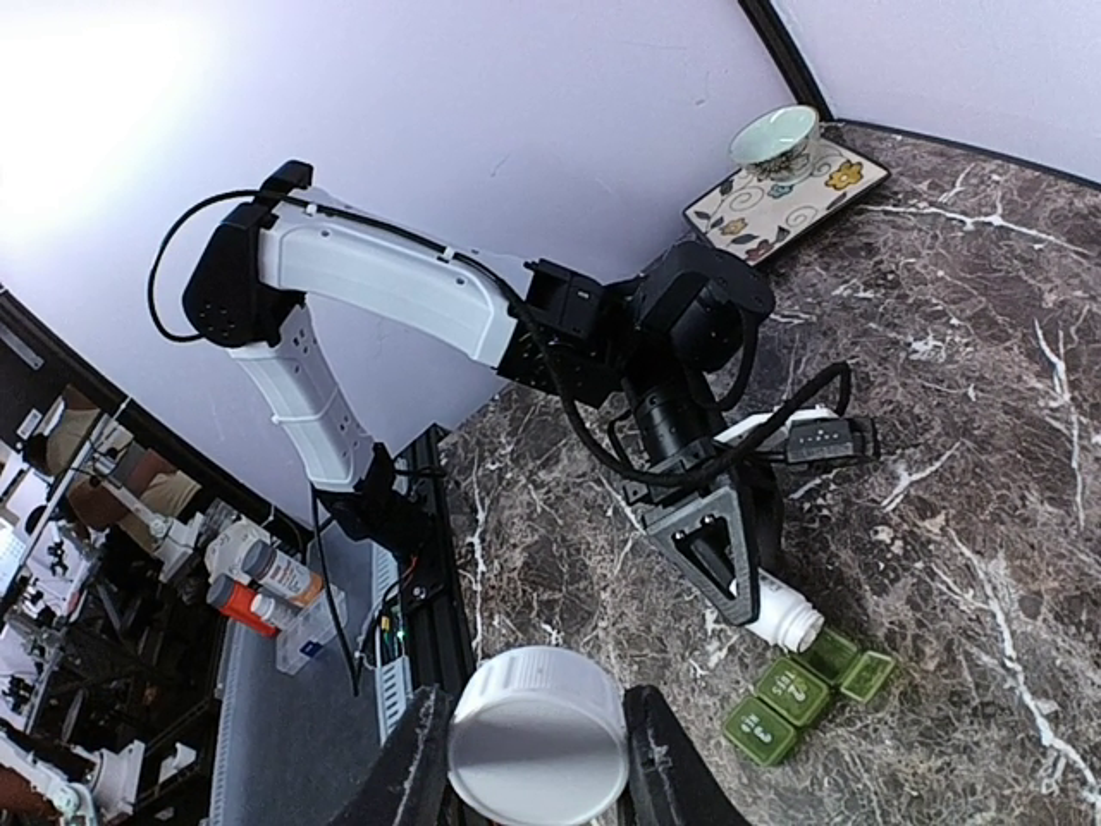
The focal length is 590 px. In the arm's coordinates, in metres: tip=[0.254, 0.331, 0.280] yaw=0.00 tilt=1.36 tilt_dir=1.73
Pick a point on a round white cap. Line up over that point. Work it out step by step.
Round white cap: at (537, 752)
Going straight down, the gripper lands at: (536, 713)
Offset right in the picture ≈ 0.006 m
Offset up in the picture ≈ -0.011 m
Picture right, in the arm's axes = (cos(yaw), sin(yaw)) = (cos(0.00), sin(0.00)) = (1.000, 0.000)
Picture up, in the arm's axes = (-sin(yaw), cos(yaw)) = (0.000, 1.000)
Move = offset right × picture right + offset up × picture up = 0.006 × (1.000, 0.000) + (-0.011) × (0.000, 1.000) = (0.006, -0.011) m
Target = tip + move = (0.254, 0.331) + (0.006, -0.011) = (0.260, 0.320) m
Length of the move = √(0.006² + (-0.011)²) = 0.013 m
Lined up before the move (within 0.02 m)? 0.013 < 0.02, so yes
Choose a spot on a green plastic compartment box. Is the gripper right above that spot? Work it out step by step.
Green plastic compartment box: at (754, 727)
Going straight down, the gripper lands at: (536, 713)
Offset right in the picture ≈ -0.033 m (measured parallel to the ground, though from here the point appears right of the landing spot)
Offset up in the picture ≈ 0.065 m (measured parallel to the ground, though from here the point appears below the landing spot)
Picture right, in the arm's axes = (cos(yaw), sin(yaw)) = (cos(0.00), sin(0.00)) = (1.000, 0.000)
Picture up, in the arm's axes = (-sin(yaw), cos(yaw)) = (0.000, 1.000)
Move = offset right × picture right + offset up × picture up = -0.033 × (1.000, 0.000) + 0.065 × (0.000, 1.000) = (-0.033, 0.065) m
Target = tip + move = (0.254, 0.331) + (-0.033, 0.065) = (0.221, 0.396) m
Length of the move = √((-0.033)² + 0.065²) = 0.073 m
Lined up (within 0.02 m)? 0.073 ≥ 0.02, so no
